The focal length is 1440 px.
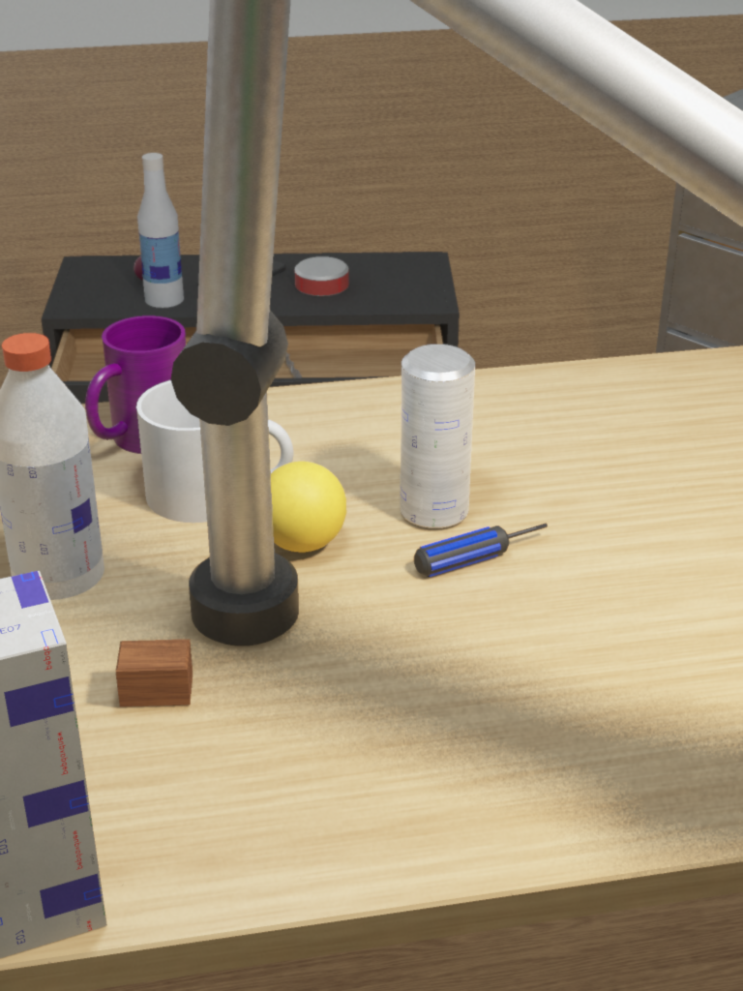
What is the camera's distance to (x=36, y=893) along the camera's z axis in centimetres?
74.4

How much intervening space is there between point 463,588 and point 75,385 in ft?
3.819

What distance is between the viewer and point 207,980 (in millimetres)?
1761

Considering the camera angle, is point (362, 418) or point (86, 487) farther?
point (362, 418)

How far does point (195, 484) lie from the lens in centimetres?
108.4

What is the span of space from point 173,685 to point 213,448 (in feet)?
0.501

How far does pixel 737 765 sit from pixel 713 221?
133.7 cm

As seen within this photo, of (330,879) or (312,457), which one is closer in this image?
(330,879)

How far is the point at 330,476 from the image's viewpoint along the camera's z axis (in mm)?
1048

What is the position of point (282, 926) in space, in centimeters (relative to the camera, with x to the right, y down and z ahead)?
(-4.8, 23.2, 77.8)

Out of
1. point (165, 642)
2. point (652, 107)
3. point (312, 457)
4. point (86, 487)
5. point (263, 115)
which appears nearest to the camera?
point (652, 107)

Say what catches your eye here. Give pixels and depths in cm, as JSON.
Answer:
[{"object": "screwdriver", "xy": [464, 549], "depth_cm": 104.2}, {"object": "ball", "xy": [306, 506], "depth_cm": 102.8}]

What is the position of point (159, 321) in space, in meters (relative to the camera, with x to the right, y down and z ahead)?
(-0.175, -0.143, 1.191)

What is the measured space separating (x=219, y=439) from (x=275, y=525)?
0.479 feet

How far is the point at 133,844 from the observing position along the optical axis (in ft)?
2.710

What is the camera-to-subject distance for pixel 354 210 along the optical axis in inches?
151.99

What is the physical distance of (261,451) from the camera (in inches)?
36.14

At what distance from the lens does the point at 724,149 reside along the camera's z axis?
67.2 centimetres
